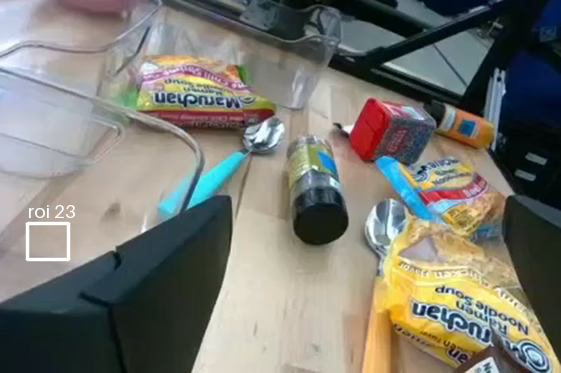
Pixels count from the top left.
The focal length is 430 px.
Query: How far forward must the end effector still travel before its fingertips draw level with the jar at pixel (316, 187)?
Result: 213 mm
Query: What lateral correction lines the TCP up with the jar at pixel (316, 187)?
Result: 23 mm left
